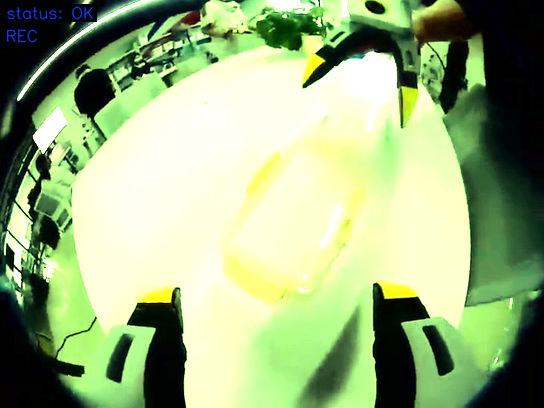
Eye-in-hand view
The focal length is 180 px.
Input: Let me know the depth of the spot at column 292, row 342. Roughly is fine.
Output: 119 millimeters
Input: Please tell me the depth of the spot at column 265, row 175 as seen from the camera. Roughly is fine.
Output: 219 millimeters
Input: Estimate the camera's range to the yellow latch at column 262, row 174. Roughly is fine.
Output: 223 millimeters
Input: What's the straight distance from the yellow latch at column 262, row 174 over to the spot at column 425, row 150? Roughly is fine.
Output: 270 millimeters
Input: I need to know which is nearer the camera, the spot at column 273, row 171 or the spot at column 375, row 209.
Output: the spot at column 375, row 209
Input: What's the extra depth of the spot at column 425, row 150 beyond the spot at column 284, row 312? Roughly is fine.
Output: 80 millimeters
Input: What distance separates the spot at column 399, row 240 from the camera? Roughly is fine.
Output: 152 millimeters
